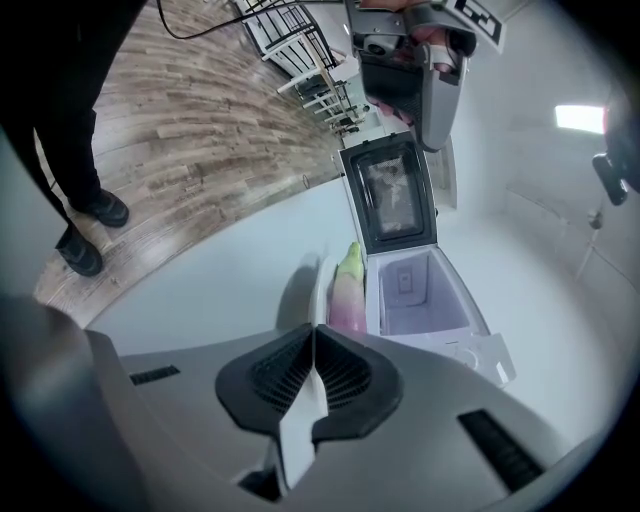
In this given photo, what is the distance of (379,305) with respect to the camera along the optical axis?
343 millimetres

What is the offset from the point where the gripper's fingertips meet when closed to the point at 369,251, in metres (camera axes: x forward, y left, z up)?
(0.400, -0.188, 0.053)

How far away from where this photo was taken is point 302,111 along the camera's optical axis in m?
2.518

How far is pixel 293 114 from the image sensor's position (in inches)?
82.76

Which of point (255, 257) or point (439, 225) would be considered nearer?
point (255, 257)

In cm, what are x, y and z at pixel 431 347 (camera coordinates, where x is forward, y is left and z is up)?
(19.4, -19.3, -16.2)

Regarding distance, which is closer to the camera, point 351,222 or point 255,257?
point 255,257

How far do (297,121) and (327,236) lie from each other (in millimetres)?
3064

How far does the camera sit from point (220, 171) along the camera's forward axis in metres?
0.868

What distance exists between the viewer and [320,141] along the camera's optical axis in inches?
127.68

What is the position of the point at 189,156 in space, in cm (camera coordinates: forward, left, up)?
(65.1, 76.2, 56.8)

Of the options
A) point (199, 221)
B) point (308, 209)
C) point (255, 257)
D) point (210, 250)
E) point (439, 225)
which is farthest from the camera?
point (439, 225)

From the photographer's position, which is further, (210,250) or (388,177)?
(388,177)

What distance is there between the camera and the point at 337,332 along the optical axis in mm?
92

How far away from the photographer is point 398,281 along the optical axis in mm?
547

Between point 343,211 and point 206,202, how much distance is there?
2.834 ft

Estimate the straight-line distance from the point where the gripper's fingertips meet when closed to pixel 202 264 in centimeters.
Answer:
8.0

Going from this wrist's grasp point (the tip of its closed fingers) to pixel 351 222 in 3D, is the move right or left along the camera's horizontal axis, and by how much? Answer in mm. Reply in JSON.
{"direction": "right", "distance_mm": 111}

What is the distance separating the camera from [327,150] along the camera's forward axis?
3.672 meters

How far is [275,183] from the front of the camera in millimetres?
1456

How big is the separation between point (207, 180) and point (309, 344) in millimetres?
1093

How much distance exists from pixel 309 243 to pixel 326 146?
456.3 cm

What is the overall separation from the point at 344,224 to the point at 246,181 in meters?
1.090

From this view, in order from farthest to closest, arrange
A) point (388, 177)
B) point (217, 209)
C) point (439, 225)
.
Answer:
point (439, 225)
point (217, 209)
point (388, 177)

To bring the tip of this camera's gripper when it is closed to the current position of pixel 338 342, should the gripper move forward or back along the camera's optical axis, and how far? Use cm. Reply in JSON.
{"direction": "back", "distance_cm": 2.7}

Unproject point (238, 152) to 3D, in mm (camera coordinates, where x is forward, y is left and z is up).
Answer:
(1019, 639, 805)

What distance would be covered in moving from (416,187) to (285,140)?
2031 mm
